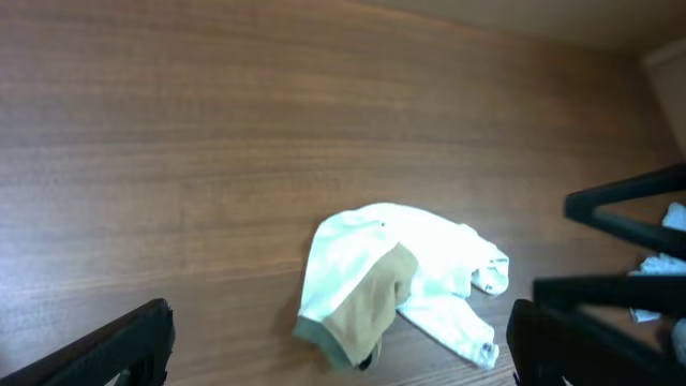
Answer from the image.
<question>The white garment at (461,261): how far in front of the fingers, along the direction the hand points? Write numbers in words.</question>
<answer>Twenty-eight centimetres</answer>
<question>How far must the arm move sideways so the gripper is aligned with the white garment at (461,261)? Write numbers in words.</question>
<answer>Right by fifteen centimetres</answer>
